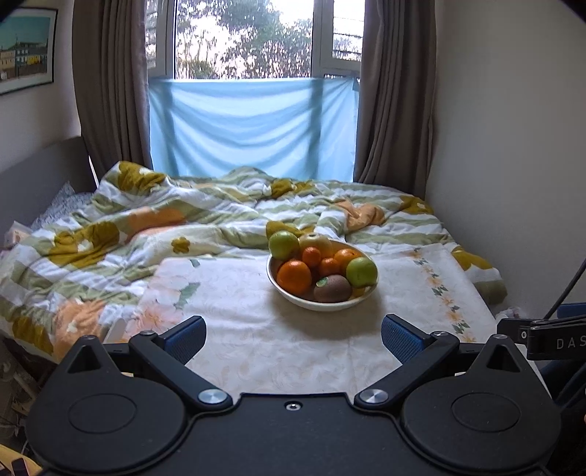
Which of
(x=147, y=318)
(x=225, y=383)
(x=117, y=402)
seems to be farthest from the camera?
(x=147, y=318)

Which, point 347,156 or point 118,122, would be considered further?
point 347,156

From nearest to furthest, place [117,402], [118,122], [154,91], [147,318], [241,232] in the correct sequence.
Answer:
[117,402] < [147,318] < [241,232] < [118,122] < [154,91]

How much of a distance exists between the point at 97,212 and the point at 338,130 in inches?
54.56

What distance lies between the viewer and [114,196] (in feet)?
3.255

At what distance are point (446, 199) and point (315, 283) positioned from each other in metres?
1.137

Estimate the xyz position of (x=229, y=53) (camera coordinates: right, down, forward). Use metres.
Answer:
(-0.375, -1.185, 1.245)

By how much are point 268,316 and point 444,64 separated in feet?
4.965

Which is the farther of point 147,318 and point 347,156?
point 347,156

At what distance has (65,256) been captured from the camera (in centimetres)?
72.9

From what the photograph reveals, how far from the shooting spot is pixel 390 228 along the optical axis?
104.0 cm

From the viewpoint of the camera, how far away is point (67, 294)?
2.110 feet

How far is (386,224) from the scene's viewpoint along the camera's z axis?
106.9cm

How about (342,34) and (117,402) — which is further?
(342,34)

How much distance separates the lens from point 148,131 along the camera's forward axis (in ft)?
4.285

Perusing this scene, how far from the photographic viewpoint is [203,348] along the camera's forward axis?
35.8cm

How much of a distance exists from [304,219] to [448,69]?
1.129 m

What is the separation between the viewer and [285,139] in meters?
1.540

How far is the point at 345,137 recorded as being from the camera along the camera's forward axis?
61.24 inches

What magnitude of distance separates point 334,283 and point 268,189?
92.9 centimetres

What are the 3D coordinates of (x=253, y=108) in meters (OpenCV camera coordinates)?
(-0.234, -0.864, 1.424)

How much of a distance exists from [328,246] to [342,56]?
4.683ft

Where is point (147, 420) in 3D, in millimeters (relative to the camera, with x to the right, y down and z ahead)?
(-33, 37, 47)
